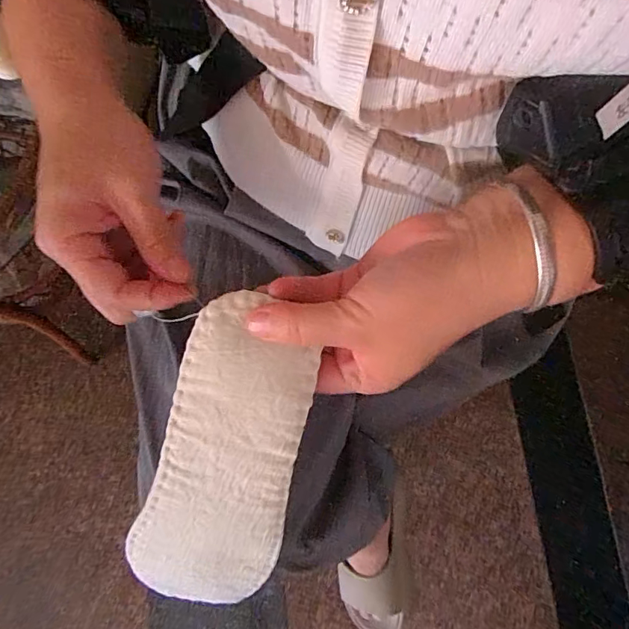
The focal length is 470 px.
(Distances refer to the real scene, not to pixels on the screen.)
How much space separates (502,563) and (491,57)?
0.937 m

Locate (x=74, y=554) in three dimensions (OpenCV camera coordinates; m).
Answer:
(-0.439, 0.439, 0.868)

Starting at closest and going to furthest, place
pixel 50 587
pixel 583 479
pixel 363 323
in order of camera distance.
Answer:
pixel 363 323, pixel 50 587, pixel 583 479

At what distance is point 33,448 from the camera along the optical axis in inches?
35.61

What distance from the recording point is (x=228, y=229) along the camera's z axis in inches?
13.07

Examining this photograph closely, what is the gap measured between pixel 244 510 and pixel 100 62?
0.247 m

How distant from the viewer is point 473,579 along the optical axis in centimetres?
86.7

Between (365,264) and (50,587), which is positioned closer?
(365,264)

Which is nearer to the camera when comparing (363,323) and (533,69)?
(533,69)

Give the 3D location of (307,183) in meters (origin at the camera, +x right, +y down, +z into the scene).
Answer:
(-0.004, -0.077, 0.279)

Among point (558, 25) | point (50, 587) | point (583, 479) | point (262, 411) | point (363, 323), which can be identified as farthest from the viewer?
point (583, 479)

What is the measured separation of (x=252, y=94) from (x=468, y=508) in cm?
86.3

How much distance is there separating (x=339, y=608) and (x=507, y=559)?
31.9cm

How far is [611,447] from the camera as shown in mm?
949

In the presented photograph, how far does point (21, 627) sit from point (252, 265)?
905mm

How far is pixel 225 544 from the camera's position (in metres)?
0.267

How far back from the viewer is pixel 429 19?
0.515ft

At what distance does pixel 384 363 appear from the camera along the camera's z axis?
0.712 feet

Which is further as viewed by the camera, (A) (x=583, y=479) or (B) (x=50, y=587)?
(A) (x=583, y=479)

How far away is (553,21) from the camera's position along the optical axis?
0.142m

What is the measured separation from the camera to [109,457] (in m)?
0.908

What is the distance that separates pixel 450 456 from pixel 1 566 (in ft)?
2.811

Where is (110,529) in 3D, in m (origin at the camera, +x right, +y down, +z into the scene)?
(-0.379, 0.400, 0.884)
